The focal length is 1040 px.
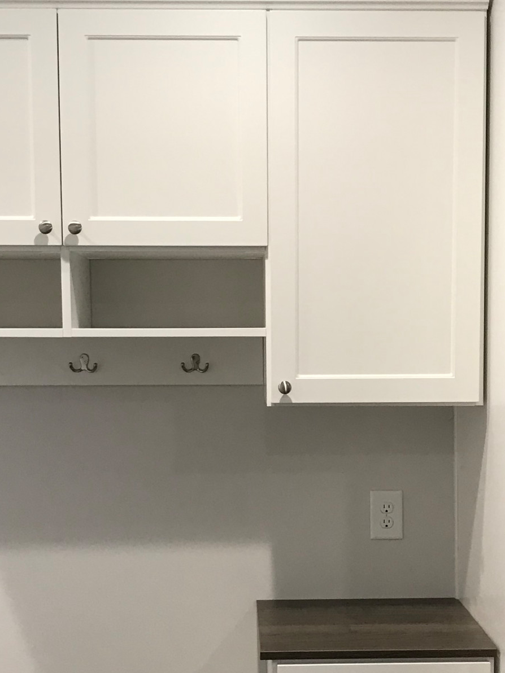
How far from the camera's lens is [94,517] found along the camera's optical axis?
264 cm

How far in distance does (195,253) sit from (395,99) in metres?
0.55

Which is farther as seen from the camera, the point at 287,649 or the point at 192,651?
the point at 192,651

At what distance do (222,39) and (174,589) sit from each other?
52.5 inches

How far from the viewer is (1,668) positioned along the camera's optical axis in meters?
2.62

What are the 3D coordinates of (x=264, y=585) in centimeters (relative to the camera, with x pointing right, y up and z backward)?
(3, -64, -263)

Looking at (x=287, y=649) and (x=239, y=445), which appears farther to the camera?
(x=239, y=445)

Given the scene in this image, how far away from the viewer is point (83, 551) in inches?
104

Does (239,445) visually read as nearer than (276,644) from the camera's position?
No

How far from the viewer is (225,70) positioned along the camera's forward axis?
2315mm

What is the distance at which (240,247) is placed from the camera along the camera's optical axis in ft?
7.57

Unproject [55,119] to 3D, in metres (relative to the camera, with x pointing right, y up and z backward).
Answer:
(-0.42, 0.46, -2.29)

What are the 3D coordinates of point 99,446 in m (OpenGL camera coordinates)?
(-0.39, -0.28, -2.64)

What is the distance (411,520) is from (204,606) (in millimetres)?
575

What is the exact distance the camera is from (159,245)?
2.29 meters

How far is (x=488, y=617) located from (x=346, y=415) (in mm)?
629

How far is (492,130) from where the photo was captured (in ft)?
7.59

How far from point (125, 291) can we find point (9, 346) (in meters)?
0.32

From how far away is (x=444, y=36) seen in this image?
7.60 feet

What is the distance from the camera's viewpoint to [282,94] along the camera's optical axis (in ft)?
7.57

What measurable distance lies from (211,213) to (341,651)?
99 centimetres
